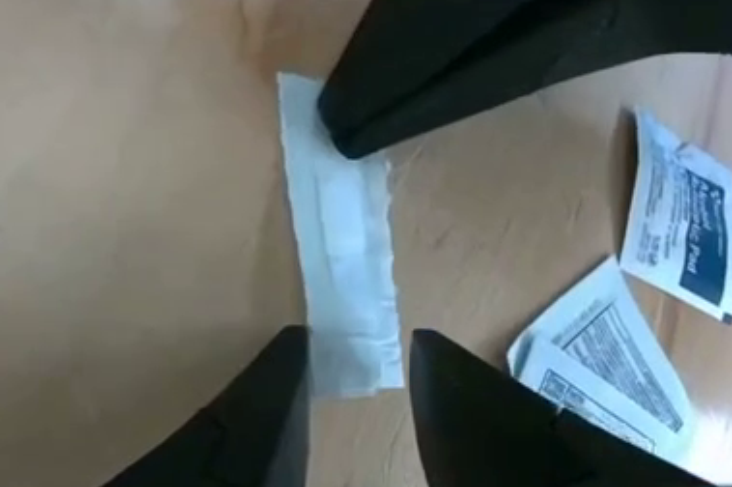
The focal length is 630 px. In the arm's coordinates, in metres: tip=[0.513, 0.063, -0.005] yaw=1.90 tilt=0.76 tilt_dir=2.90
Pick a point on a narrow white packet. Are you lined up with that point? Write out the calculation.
Narrow white packet: at (337, 186)
Spot straight below the gripper: (366, 369)
Error right in the image: about -0.007 m
Error up in the image: about 0.033 m
Image right, in the arm's axes = (cos(yaw), sin(yaw)) = (cos(1.90), sin(1.90)) = (-0.323, 0.946)
Image up, in the arm's axes = (-sin(yaw), cos(yaw)) = (-0.946, -0.323)
Move = error right * image right + error up * image up = -0.007 * (-0.323, 0.946) + 0.033 * (-0.946, -0.323) = (-0.029, -0.017) m
Target = tip + move = (0.513, 0.063) + (-0.029, -0.017) = (0.484, 0.046) m
Length of the move = sqrt((-0.029)^2 + (-0.017)^2) = 0.034 m
Lined up (within 0.02 m)? 0.034 >= 0.02, so no
